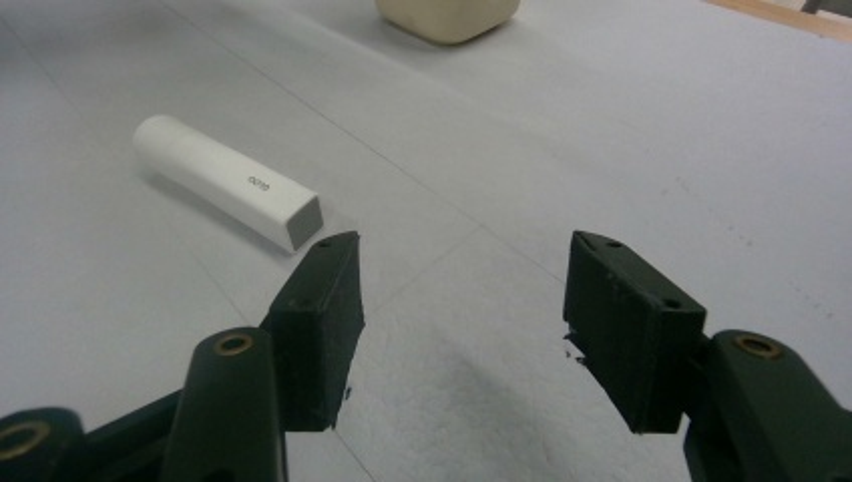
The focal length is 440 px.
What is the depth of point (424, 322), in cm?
15.1
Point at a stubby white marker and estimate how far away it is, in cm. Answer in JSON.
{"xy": [250, 191], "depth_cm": 16.2}
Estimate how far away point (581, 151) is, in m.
0.212
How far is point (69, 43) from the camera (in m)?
0.279
